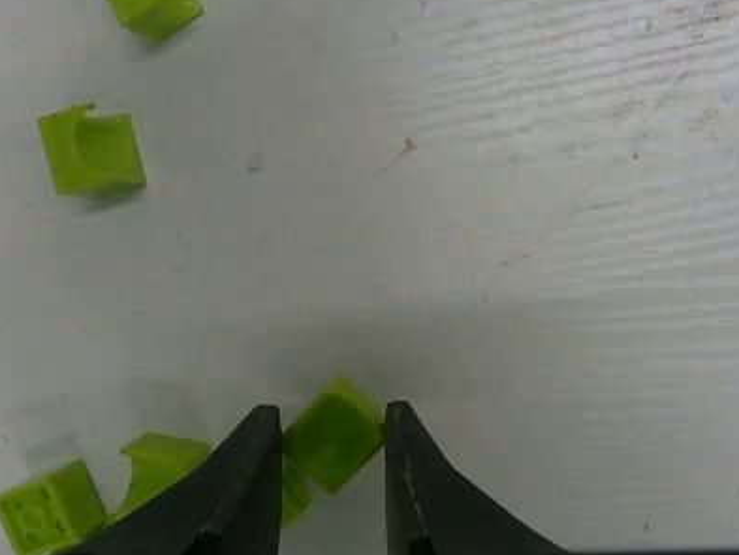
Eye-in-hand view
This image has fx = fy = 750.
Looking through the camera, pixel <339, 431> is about 5.9 inches away.
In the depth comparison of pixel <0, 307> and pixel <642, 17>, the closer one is pixel <642, 17>.
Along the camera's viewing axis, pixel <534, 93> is 5.8 inches out.
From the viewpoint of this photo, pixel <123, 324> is 6.6 inches away.
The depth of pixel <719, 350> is 5.7 inches.
